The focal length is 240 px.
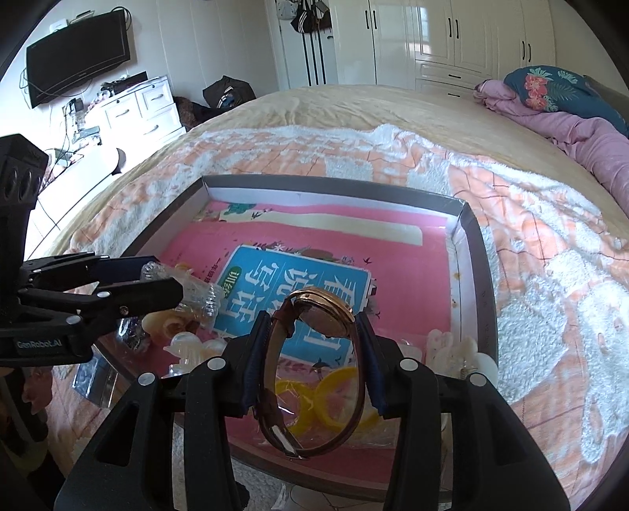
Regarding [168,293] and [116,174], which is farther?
[116,174]

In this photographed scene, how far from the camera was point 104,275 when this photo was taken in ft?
0.422

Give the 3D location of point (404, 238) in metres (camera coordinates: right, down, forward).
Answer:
(0.085, -0.019, 0.210)

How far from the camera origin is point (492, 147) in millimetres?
397

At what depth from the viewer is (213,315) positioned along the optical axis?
0.154m

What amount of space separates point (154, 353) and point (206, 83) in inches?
94.75

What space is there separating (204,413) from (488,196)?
0.310 m

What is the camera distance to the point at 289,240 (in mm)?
218

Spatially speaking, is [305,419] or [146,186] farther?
[146,186]

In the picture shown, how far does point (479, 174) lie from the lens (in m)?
0.250

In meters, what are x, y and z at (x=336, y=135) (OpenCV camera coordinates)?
(0.047, -0.241, 0.426)

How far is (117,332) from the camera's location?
0.453 ft

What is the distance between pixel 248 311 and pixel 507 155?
0.579 m

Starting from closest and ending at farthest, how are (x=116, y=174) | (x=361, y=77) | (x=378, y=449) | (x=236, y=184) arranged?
(x=378, y=449) → (x=236, y=184) → (x=116, y=174) → (x=361, y=77)

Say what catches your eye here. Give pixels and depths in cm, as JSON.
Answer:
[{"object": "brown-strapped watch", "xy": [315, 354], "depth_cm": 14.5}]

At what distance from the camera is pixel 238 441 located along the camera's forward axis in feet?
0.337

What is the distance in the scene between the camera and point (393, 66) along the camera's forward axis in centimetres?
168.8

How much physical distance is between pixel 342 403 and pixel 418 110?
842 mm
